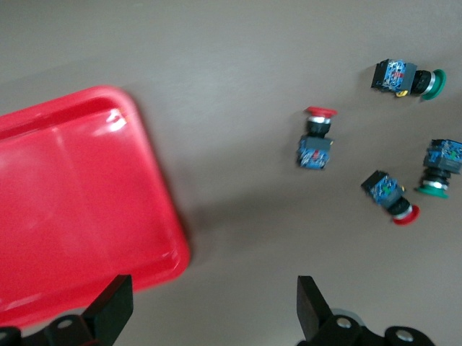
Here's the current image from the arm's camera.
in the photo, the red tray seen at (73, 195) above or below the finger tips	above
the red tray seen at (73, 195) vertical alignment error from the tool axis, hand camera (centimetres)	1.8 up
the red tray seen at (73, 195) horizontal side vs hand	left
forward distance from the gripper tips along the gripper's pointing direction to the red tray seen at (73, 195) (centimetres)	21.0
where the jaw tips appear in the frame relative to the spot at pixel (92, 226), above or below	below
